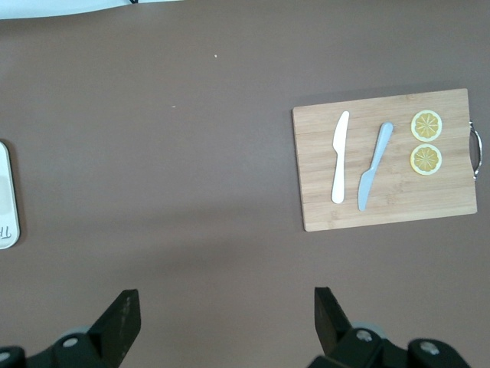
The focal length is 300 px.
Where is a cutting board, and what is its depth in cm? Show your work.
Location: (403, 195)
Endpoints: (298, 169), (468, 151)
Size in the image = √((468 − 298)² + (169 − 151)²) = 171 px
True size ≈ 32.7 cm
Depth = focal length × true size ÷ size in the image = 300 × 32.7 ÷ 171 = 57.4 cm
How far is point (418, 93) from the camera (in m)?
0.555
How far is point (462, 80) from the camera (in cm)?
56.3
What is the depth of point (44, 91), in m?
0.580
